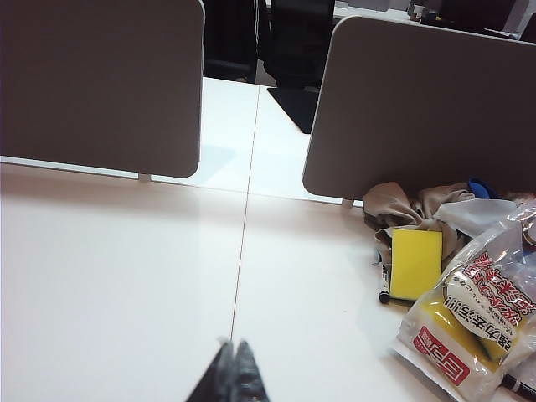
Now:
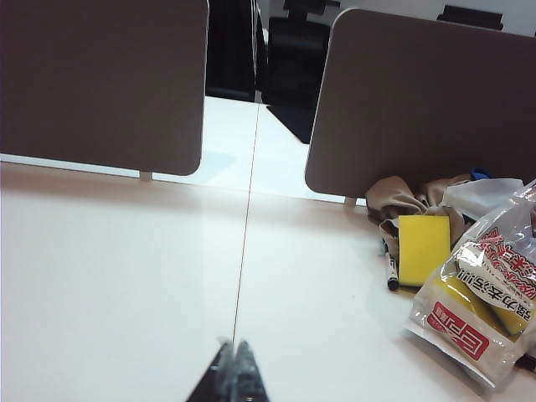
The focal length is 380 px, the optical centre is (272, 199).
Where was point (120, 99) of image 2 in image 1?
[117, 104]
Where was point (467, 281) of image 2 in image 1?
[453, 309]
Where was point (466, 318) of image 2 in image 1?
[449, 346]
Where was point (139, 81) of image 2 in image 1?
[135, 87]
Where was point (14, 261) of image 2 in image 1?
[19, 278]
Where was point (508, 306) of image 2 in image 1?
[491, 335]
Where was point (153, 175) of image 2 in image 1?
[152, 177]
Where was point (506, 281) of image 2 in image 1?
[491, 308]
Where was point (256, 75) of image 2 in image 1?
[258, 43]
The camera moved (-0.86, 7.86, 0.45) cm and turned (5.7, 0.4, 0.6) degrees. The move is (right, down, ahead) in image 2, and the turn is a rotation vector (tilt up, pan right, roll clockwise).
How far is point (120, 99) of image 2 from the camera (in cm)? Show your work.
In image 1: (117, 104)
Lens distortion: small
Corrected for the turn = (117, 104) rotated by (-5.7, -0.4, -0.6) degrees = (116, 145)
Shift in y = 145 - 99 = 46 px
Pixels from centre = 145 - 199 = -54 px
Depth = (focal length · move down - pixels from centre · move ahead) / shift = (380 · 7.86 - (-54) · 0.45) / 46 = (2986.8 - (-24.3)) / 46 = 3011.1 / 46 = 65.5 cm
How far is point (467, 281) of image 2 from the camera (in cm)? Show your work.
In image 1: (453, 309)
Lens distortion: small
Corrected for the turn = (453, 309) rotated by (-5.7, -0.4, -0.6) degrees = (457, 349)
Shift in y = 349 - 281 = 68 px
Pixels from centre = 349 - 199 = 150 px
Depth = (focal length · move down - pixels from centre · move ahead) / shift = (380 · 7.86 - 150 · 0.45) / 68 = (2986.8 - 67.5) / 68 = 2919.3 / 68 = 42.9 cm
